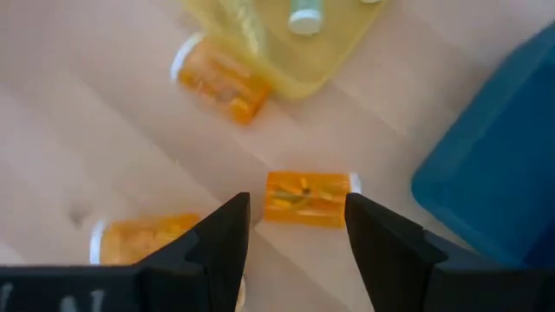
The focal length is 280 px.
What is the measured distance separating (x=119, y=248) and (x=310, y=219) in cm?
14.3

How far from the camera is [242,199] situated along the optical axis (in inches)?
3.83

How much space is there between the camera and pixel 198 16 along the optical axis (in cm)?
25.0

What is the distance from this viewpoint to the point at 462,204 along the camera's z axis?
0.236m

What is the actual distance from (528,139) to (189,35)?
31.0cm

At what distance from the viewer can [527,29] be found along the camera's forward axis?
247mm

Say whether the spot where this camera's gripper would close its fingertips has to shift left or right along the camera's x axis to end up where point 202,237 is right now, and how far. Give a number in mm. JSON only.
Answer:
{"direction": "left", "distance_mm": 29}

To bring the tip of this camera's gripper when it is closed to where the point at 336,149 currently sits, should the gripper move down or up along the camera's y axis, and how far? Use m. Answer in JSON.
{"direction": "up", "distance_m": 0.025}

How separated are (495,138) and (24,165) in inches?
16.14

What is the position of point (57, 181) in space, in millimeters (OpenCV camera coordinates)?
(-190, 21, 241)

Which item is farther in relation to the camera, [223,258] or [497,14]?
[497,14]

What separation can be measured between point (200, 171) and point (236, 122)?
0.052 m

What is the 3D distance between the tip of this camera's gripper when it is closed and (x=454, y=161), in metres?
0.134

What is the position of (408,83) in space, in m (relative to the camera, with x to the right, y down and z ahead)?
(0.115, -0.064, 0.245)

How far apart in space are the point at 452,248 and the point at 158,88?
246 millimetres

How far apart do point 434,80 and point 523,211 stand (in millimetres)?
135

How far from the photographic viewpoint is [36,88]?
0.808ft

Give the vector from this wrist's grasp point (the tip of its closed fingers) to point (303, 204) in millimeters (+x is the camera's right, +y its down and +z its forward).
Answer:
(10, 18, 109)

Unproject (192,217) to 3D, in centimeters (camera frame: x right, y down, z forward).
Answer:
(-6.9, 4.9, 23.0)

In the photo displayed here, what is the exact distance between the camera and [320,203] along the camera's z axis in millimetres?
218

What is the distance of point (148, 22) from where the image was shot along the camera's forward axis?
0.820 feet

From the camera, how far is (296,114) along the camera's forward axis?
24.4 cm

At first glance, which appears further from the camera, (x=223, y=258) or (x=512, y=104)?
(x=512, y=104)

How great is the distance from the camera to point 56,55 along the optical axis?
248mm
